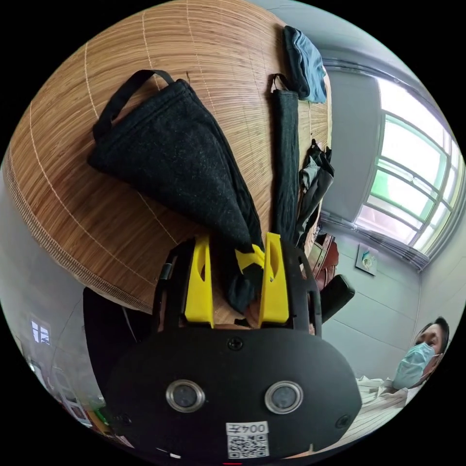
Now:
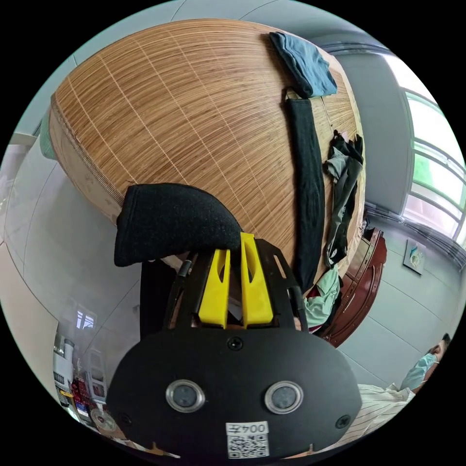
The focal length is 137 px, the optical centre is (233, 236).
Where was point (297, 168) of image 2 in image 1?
[276, 174]
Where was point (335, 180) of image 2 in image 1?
[304, 190]
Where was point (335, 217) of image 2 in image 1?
[299, 227]
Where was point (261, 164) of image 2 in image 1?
[242, 163]
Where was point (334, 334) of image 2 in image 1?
hidden
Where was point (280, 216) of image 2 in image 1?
hidden
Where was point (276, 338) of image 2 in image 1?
on the gripper
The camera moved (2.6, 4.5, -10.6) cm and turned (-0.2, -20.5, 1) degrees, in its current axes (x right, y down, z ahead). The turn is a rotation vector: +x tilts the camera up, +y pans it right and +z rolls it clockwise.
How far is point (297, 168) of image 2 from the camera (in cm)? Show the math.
Same point in image 1: (276, 174)
Lens distortion: too large to triangulate
Depth by eye ~ 39.8 cm
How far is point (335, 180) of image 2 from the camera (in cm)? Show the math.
Same point in image 1: (304, 190)
Lens distortion: too large to triangulate
Depth by eye ~ 55.7 cm
